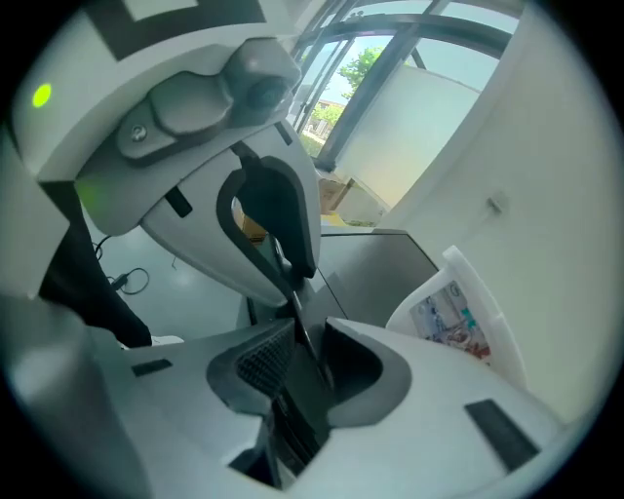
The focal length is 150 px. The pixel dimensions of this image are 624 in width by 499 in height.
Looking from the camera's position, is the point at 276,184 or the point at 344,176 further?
the point at 344,176

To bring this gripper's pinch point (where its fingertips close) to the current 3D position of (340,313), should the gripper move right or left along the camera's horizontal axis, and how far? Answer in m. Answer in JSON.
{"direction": "right", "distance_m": 0.033}

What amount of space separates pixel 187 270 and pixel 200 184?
3.585 ft

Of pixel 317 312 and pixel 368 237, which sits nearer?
pixel 317 312

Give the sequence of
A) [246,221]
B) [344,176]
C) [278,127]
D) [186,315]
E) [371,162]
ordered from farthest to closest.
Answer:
[344,176]
[371,162]
[246,221]
[186,315]
[278,127]

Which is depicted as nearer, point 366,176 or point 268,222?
point 268,222

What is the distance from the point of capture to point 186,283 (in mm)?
759

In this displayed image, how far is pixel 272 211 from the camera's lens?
0.122 meters

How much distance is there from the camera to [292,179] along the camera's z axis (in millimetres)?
103

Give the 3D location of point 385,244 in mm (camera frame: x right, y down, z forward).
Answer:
(147, -6, 273)

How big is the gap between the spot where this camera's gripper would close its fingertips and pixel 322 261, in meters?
0.066

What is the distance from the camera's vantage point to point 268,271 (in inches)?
3.96

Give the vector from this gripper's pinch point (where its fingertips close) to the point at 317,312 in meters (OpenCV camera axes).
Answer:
(0.012, 0.001, 0.008)

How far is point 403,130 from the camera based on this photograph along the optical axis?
0.861 meters

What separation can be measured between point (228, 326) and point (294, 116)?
258.6cm

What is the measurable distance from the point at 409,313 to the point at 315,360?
3.31 inches

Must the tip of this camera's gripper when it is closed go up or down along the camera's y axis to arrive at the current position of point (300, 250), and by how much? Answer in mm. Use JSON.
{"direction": "up", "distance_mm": 50}

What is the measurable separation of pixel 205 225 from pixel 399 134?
1427 mm

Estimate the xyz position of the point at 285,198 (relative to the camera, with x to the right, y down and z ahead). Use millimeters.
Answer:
(-21, -38, 111)

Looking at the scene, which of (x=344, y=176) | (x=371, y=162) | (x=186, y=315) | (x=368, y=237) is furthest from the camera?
(x=344, y=176)

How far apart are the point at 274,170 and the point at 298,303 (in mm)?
102

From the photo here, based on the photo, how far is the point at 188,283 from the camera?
76.5cm

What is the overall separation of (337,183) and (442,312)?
112.6cm

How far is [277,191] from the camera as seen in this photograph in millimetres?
110

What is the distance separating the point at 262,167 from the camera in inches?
3.49

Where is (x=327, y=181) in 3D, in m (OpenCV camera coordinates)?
(0.112, -0.469, 1.001)

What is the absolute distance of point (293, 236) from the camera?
0.397ft
